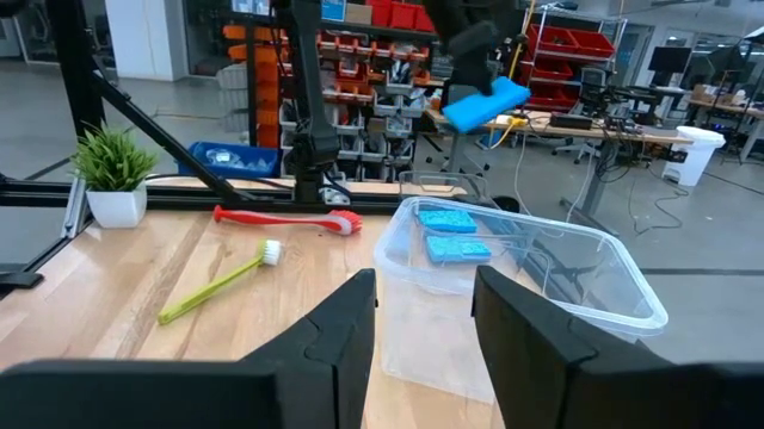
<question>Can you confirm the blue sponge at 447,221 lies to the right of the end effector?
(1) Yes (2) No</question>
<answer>1</answer>
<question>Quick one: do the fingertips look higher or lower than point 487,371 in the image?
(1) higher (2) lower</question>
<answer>1</answer>
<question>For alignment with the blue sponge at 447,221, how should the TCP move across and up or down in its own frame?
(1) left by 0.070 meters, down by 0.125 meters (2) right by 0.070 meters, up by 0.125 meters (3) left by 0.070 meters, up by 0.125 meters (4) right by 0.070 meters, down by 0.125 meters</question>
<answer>4</answer>
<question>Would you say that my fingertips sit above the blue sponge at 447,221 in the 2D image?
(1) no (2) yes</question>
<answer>1</answer>
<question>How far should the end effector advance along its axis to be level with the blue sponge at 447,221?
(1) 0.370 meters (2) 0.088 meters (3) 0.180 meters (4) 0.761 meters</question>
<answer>1</answer>
